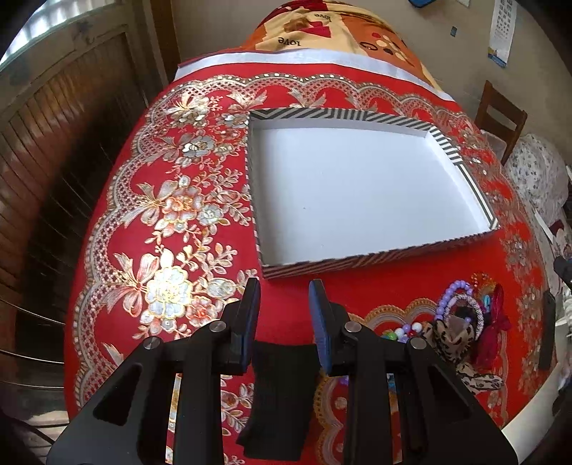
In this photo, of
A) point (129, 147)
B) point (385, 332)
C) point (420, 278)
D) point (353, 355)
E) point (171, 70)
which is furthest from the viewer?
point (171, 70)

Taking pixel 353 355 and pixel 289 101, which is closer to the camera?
pixel 353 355

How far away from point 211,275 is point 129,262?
0.101 m

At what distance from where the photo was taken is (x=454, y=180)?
0.276 m

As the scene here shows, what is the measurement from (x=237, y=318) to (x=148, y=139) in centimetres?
35.4

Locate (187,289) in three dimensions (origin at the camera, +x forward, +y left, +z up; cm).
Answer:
(18.9, 8.9, -5.2)

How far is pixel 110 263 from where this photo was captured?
195mm

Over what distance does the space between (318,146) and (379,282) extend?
0.635 ft

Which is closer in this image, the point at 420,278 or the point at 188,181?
the point at 420,278

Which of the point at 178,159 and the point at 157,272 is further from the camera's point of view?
the point at 178,159

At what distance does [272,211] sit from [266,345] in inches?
5.20

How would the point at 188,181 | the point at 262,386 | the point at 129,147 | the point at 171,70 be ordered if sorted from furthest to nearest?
the point at 171,70 → the point at 129,147 → the point at 188,181 → the point at 262,386

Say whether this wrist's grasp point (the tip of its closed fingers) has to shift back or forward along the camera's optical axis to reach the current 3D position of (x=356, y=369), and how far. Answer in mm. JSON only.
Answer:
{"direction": "back", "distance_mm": 73}

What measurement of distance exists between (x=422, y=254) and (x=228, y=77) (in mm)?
434

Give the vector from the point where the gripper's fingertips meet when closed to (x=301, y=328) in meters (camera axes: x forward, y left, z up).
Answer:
(0.047, -0.016, -0.046)

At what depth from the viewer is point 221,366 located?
6.5cm

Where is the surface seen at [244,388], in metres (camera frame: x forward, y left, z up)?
(0.151, 0.032, -0.129)

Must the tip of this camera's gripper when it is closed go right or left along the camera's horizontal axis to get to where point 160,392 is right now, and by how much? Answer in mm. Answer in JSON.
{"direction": "left", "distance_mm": 40}

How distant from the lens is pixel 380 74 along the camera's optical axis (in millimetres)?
359

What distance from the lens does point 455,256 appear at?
0.214m

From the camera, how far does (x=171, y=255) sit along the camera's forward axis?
0.671ft

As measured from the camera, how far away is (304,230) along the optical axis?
8.66 inches

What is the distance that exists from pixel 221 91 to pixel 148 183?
0.739 feet

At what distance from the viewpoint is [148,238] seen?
21.2 cm

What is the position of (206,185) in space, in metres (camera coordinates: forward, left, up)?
(0.248, 0.091, 0.058)

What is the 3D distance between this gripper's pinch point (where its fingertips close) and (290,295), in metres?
0.065

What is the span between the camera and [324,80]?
13.48 inches
